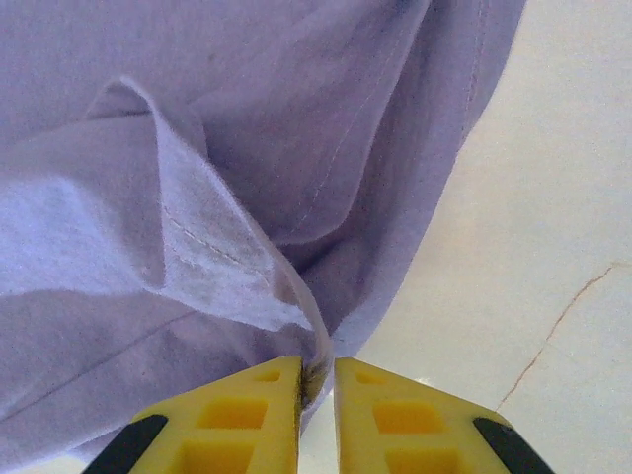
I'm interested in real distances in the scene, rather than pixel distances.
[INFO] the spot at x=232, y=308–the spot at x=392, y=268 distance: 5.6 cm
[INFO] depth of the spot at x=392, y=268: 13.3 cm
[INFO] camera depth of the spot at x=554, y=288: 13.9 cm
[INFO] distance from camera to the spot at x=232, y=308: 12.9 cm
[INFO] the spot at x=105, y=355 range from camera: 13.8 cm
